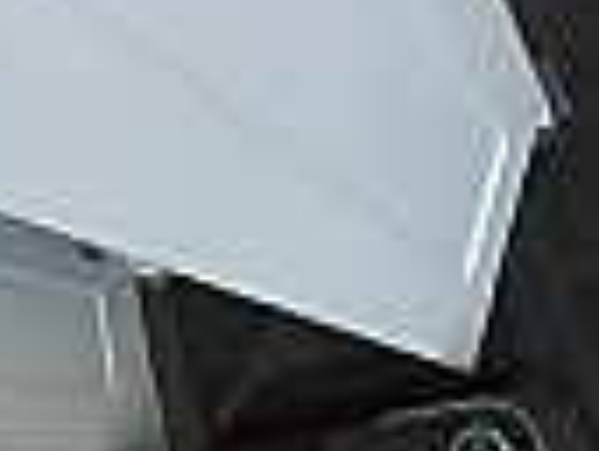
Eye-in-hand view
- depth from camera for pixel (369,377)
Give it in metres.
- Its depth is about 1.003 metres.
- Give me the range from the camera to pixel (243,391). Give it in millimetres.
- Close to 1110 millimetres.
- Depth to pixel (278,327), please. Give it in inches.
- The camera is 43.4 inches from pixel (278,327).
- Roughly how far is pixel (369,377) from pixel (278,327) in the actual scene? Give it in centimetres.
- 19.2 centimetres or so.
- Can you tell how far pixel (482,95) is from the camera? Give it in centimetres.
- About 70.9 centimetres.
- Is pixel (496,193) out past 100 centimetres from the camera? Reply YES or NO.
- NO.
